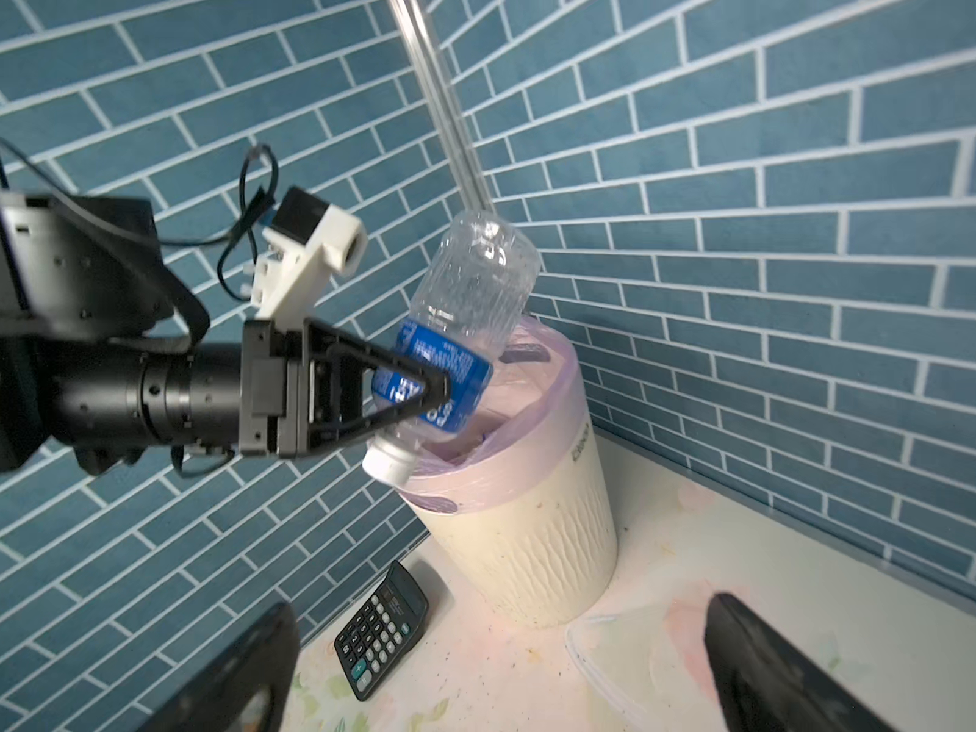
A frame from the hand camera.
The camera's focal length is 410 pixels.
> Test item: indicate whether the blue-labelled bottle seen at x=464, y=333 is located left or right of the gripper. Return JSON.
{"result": "left"}
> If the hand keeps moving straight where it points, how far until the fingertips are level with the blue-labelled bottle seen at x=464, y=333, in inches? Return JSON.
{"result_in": 6.4}
